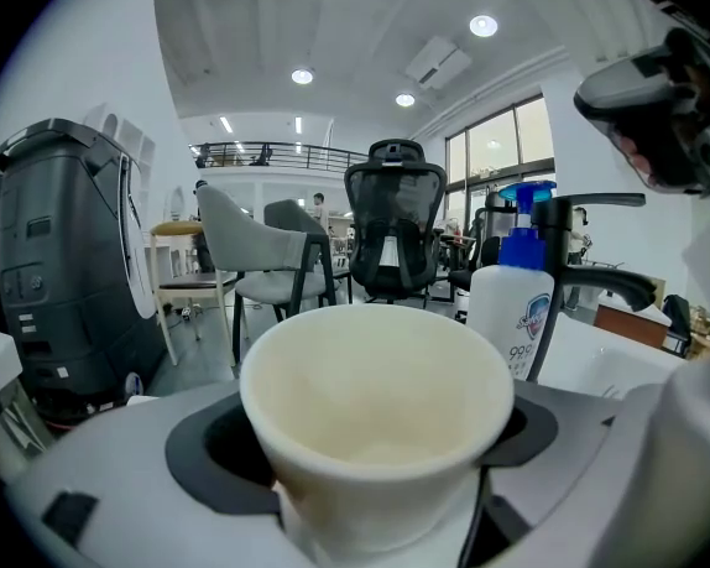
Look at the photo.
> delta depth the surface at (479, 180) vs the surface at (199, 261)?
1.34 m.
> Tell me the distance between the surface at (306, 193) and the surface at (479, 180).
4.98 m.
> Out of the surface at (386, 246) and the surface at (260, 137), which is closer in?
The surface at (386, 246).
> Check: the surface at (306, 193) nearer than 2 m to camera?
No.
